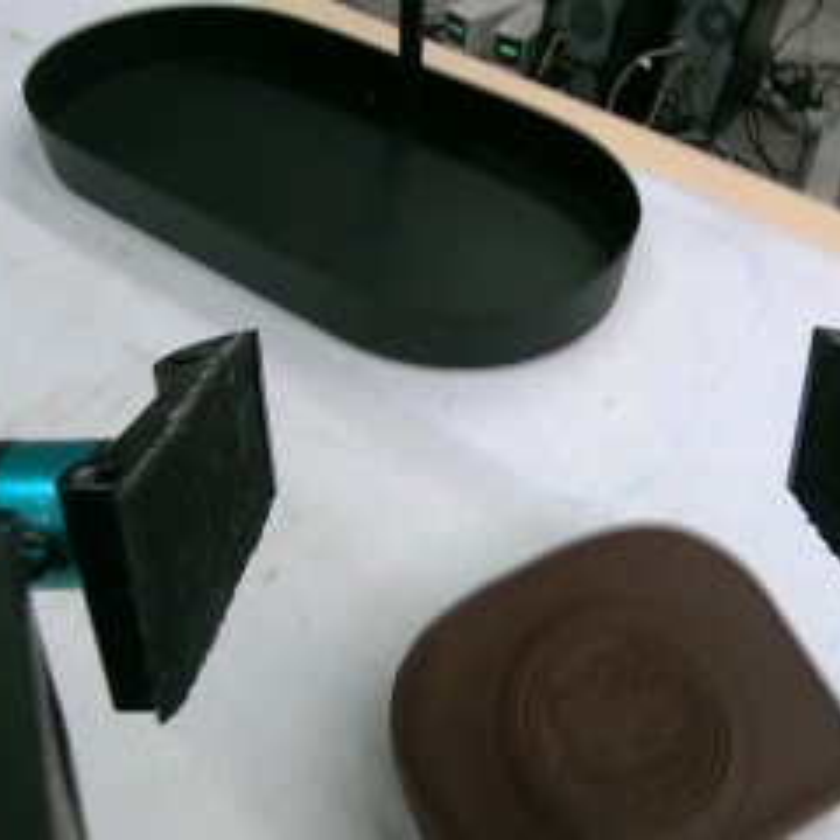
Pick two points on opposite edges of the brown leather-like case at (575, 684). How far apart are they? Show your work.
Physical span ≈ 10.4 cm
Endpoints: (397, 684), (824, 684)
Apparent span = 824 − 397 = 427 px
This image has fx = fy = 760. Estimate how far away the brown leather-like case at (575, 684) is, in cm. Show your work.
Distance = focal length × physical span / apparent span = 760 × 10.4 / 427 = 18.5 cm
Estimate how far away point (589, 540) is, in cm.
20.7
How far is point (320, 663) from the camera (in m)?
0.207
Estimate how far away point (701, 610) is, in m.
0.194
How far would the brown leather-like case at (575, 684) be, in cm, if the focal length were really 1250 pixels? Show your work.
Distance = focal length × physical span / apparent span = 1250 × 10.4 / 427 = 30.4 cm
